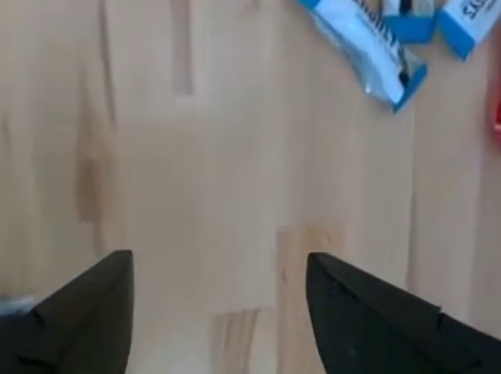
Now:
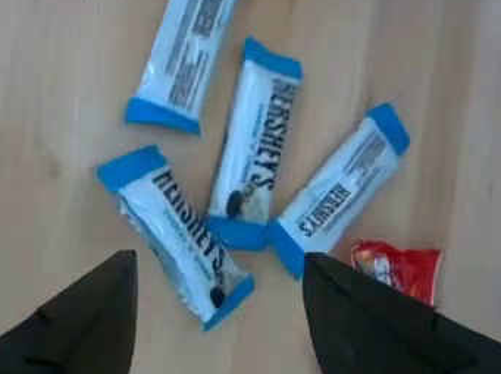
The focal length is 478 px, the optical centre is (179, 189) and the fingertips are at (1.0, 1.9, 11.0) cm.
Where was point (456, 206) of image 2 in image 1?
out of view
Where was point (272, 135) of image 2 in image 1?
out of view
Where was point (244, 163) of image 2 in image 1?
out of view
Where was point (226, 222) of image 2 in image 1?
[400, 19]
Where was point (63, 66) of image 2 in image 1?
out of view
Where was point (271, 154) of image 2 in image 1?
out of view
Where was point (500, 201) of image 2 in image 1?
out of view
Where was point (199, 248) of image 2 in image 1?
[386, 40]
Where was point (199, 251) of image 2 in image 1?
[386, 43]
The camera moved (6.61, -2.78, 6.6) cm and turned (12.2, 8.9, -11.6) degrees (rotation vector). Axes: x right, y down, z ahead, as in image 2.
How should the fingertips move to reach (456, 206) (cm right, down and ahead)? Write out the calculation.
In image 1: out of view, so can't triangulate
Depth ~ 26.4 cm
Right of the camera ~ 15.5 cm
Down from the camera ~ 0.9 cm
From the fingertips = (right, down, depth) - fingertips = (15.5, 0.9, 26.4) - (1.0, 1.9, 11.0) = (14.5, -1.0, 15.4) cm
Between the fingers? no
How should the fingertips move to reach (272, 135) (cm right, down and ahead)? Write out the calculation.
In image 1: out of view, so can't triangulate
Depth ~ 21.9 cm
Right of the camera = (x - centre x) * depth / focal length = (272 - 179) * 21.9 / 478 = 4.3 cm
Down from the camera = (y - centre y) * depth / focal length = (135 - 189) * 21.9 / 478 = -2.5 cm
From the fingertips = (right, down, depth) - fingertips = (4.3, -2.5, 21.9) - (1.0, 1.9, 11.0) = (3.3, -4.4, 10.9) cm
Between the fingers? no
